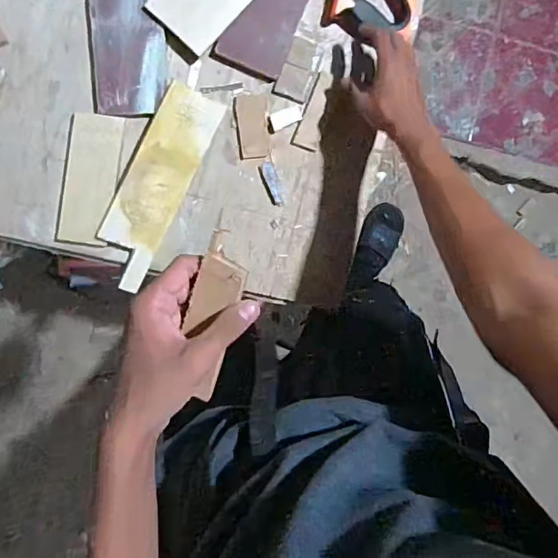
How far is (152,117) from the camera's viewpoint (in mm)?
641

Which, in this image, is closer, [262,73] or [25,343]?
[262,73]

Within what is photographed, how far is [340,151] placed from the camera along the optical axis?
0.69 metres

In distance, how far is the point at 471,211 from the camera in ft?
1.43

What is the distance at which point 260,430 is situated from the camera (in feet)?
1.50

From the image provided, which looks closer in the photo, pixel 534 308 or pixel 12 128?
pixel 534 308

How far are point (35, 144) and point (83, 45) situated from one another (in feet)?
0.48

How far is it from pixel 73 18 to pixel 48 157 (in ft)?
0.62

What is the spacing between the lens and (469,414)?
21.15 inches

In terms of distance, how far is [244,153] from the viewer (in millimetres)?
678

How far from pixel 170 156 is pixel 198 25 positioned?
180mm

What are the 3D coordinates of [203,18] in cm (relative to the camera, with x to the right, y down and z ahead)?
(-10.1, -34.8, 61.5)

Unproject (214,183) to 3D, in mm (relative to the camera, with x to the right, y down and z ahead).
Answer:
(-91, -139, 688)

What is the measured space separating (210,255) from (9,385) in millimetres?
1412

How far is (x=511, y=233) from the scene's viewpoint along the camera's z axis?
41.7 cm

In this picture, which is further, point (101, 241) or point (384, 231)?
point (384, 231)

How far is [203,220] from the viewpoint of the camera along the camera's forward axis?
2.301 ft

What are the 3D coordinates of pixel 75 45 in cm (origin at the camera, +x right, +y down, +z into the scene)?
(-27.3, -31.4, 63.2)

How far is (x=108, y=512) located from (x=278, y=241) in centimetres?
42.5

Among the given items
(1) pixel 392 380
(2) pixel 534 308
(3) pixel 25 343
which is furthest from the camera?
(3) pixel 25 343

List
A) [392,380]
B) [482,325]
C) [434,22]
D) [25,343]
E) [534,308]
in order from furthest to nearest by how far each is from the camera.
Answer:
[25,343]
[434,22]
[392,380]
[482,325]
[534,308]

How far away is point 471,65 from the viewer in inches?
48.52

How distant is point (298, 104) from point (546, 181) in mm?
1039
